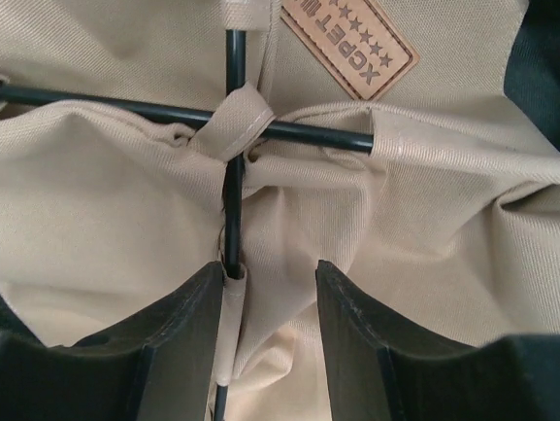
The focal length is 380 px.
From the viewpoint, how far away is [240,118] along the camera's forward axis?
12.8 centimetres

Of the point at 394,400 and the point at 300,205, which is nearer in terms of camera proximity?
the point at 394,400

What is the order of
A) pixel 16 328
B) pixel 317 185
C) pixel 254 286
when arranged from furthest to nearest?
pixel 16 328 > pixel 254 286 > pixel 317 185

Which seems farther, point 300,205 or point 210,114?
point 300,205

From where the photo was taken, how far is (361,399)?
75 millimetres

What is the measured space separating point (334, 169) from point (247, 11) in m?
0.066

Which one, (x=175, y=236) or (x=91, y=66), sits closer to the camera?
(x=91, y=66)

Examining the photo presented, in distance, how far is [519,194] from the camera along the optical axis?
0.527 feet

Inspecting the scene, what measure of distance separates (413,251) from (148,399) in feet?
0.518

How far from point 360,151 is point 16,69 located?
0.142m

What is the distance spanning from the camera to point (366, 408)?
71 millimetres

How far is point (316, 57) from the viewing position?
0.162m

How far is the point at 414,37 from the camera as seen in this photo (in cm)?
15.5

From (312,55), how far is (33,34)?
110 mm

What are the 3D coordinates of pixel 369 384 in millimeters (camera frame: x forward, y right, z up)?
(69, 16, -32)

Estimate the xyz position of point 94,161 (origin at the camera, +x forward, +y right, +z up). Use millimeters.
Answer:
(149, -73, 19)

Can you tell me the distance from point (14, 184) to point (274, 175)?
0.346ft

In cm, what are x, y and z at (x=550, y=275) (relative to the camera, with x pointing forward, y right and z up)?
(15.4, 11.0, -2.6)

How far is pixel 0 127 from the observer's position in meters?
0.124

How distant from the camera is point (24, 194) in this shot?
0.515 ft

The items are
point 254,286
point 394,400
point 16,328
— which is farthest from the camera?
point 16,328

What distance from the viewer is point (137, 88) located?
0.545 ft

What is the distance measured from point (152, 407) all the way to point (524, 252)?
156mm
